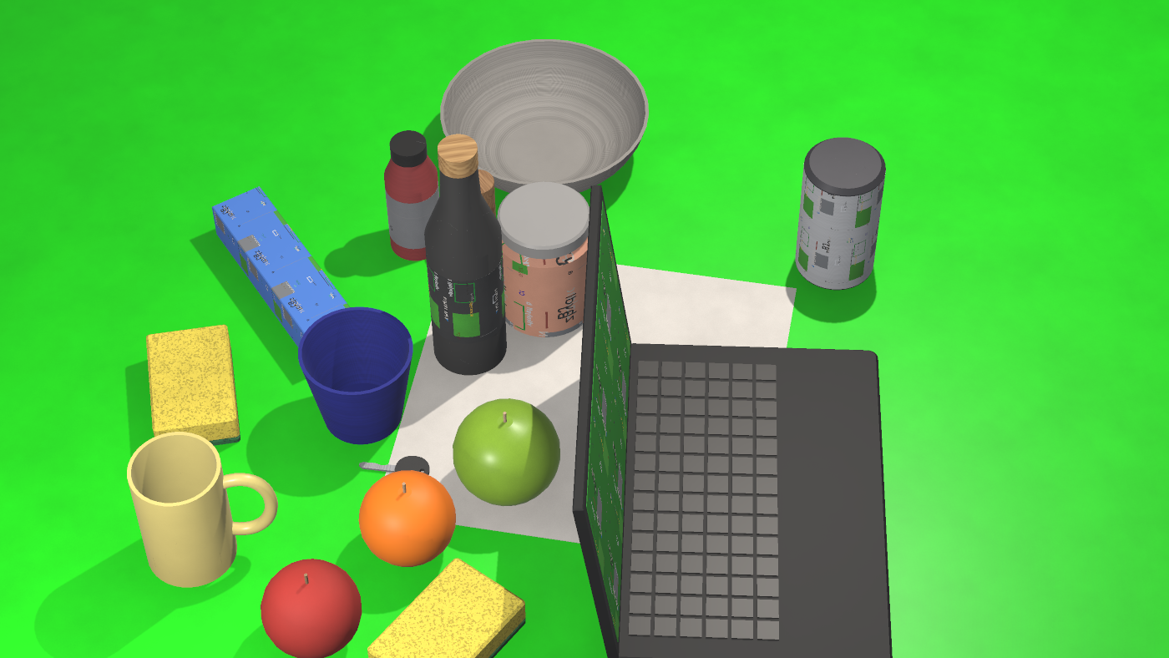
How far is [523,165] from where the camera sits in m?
2.089

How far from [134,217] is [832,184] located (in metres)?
0.606

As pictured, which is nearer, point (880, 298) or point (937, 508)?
point (937, 508)

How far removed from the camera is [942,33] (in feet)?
7.227

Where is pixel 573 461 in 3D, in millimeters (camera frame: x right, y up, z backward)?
(-9, -104, -1882)

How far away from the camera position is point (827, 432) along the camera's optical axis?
1.885 metres

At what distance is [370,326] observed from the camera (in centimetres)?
189.2

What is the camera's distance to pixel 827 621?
1.769 meters

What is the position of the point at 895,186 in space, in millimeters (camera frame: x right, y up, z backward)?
(271, 124, -2076)

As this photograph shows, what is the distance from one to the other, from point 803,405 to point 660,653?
0.261 metres

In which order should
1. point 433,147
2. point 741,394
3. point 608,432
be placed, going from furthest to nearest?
point 433,147 > point 741,394 > point 608,432

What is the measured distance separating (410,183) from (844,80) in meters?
0.444

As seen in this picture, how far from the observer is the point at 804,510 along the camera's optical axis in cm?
183.5

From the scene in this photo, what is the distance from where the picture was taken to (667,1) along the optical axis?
7.329 ft

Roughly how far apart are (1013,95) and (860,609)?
23.22 inches

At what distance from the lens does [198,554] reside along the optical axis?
1.779 meters

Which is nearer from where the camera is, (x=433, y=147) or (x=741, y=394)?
(x=741, y=394)

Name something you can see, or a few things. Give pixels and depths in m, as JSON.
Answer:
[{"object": "mug", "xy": [198, 523], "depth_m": 1.752}, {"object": "bottle", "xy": [410, 194], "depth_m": 1.960}]
